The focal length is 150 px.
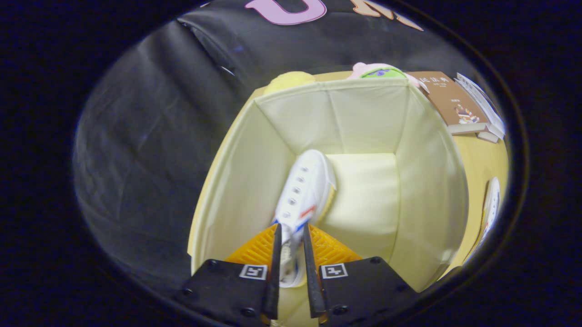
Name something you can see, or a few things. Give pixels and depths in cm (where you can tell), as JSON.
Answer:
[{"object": "open storage box", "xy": [432, 181]}, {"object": "white canvas shoe", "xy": [303, 190], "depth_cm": 16.3}, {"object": "desk", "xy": [482, 159]}]

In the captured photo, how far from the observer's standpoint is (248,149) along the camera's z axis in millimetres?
168

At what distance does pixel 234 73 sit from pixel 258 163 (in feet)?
2.395

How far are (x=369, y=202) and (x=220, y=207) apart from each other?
199 mm

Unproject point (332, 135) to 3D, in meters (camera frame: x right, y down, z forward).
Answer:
(0.054, -0.057, 0.206)

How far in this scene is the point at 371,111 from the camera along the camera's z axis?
144 millimetres

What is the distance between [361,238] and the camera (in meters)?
0.185

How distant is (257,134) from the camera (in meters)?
0.179

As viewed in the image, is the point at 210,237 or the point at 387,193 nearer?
the point at 210,237

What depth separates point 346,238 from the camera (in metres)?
0.194

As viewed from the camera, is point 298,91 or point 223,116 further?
point 223,116

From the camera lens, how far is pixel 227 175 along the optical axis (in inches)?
5.49

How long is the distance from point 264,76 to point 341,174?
68.7cm

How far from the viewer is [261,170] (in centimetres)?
18.9

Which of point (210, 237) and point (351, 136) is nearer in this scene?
point (210, 237)

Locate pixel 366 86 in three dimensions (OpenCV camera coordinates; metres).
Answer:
(0.071, -0.094, 0.113)

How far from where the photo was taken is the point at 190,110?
0.496 meters

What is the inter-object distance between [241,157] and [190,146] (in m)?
0.570
